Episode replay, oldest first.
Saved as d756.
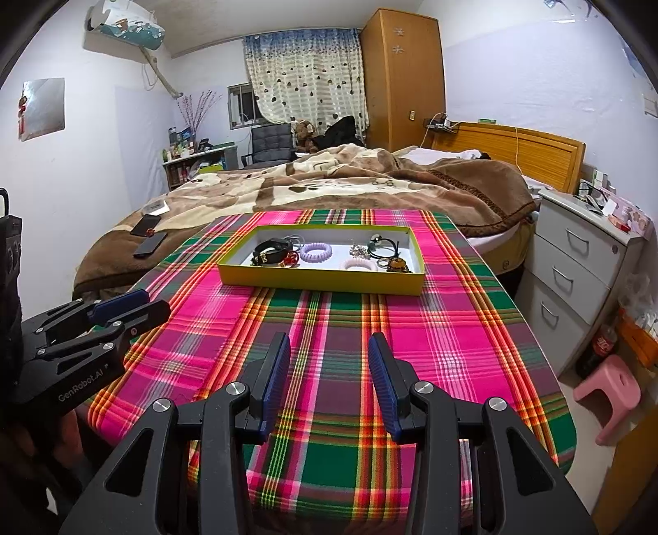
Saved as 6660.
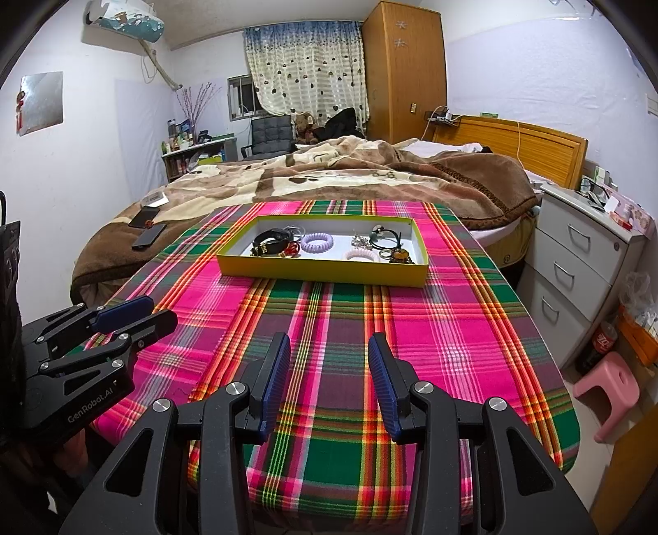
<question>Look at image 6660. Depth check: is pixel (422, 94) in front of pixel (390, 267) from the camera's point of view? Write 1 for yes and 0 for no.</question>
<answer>0</answer>
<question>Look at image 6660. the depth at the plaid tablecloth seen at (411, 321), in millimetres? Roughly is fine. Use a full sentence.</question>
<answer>The depth at the plaid tablecloth seen at (411, 321) is 253 mm.</answer>
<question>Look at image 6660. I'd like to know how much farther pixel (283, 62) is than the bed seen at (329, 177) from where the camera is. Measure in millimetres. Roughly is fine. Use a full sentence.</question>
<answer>The depth gap between the bed seen at (329, 177) and the farther pixel (283, 62) is 973 mm.</answer>
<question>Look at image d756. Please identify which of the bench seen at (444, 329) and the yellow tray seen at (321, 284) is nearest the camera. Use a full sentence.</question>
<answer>From the camera's viewpoint, the closer of the bench seen at (444, 329) and the yellow tray seen at (321, 284) is the bench.</answer>
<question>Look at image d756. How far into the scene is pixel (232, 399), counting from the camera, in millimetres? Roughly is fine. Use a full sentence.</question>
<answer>Relative to the camera, pixel (232, 399) sits at a depth of 71 mm.</answer>
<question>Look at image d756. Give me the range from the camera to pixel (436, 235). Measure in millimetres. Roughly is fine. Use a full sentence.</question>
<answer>The range from the camera to pixel (436, 235) is 456 mm.</answer>
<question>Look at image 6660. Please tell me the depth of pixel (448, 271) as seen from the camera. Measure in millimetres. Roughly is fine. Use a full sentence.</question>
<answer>From where the picture was taken, pixel (448, 271) is about 323 mm away.</answer>
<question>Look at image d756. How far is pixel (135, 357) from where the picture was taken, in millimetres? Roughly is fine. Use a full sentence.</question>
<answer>Pixel (135, 357) appears at a camera distance of 223 mm.</answer>
